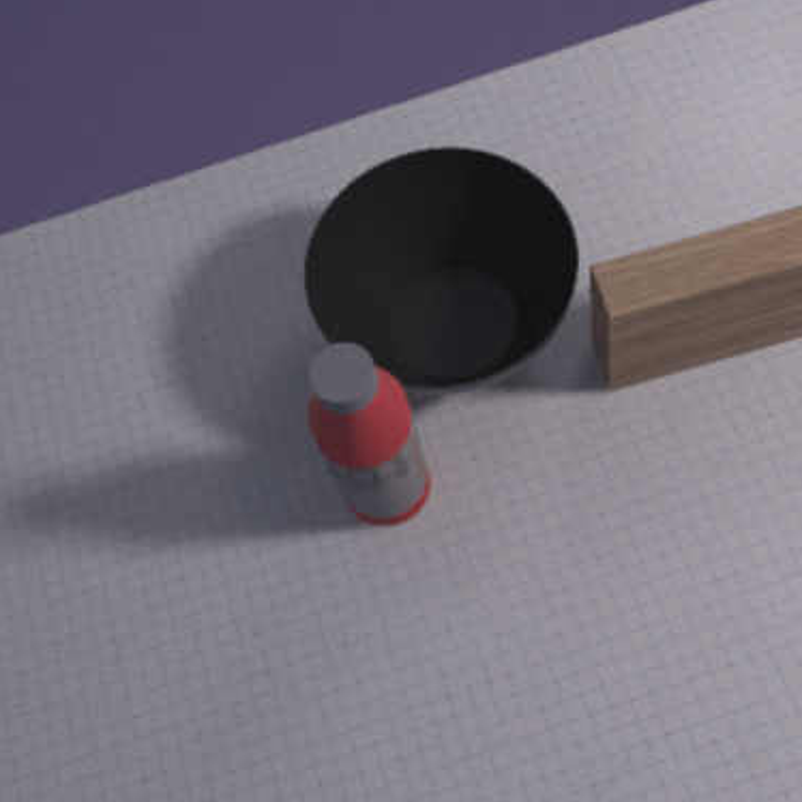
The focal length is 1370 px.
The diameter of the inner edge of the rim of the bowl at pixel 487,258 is 14.3 centimeters.
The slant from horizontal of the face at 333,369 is 0°.
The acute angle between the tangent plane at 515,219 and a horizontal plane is 61°.
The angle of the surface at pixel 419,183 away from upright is 23°.
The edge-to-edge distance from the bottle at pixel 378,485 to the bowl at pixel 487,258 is 0.4 centimeters.
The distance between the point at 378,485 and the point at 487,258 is 16.9 centimeters.
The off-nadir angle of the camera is 25°.
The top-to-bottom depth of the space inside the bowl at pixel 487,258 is 6.8 centimeters.
